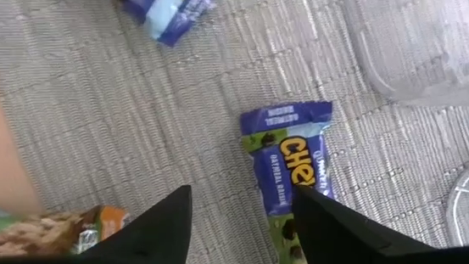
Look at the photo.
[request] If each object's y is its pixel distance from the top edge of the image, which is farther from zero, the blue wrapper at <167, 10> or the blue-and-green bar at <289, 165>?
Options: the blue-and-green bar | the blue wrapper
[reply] the blue-and-green bar
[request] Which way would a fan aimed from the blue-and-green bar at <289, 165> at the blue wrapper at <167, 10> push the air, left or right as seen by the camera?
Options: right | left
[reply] left
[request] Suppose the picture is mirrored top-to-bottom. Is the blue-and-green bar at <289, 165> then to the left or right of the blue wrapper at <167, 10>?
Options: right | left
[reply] right
